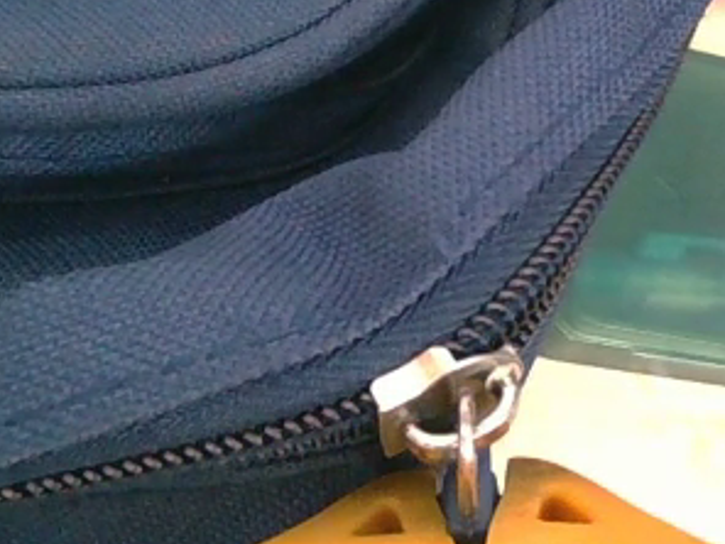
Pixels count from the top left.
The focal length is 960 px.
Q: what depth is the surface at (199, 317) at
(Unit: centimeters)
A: 8.4 cm
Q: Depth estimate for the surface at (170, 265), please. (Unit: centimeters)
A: 8.8 cm
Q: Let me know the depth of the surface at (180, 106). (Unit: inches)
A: 5.1 in
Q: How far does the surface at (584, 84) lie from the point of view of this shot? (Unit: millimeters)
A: 93 mm
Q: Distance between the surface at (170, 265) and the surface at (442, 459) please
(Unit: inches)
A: 1.2 in
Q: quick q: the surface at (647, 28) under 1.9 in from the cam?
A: no
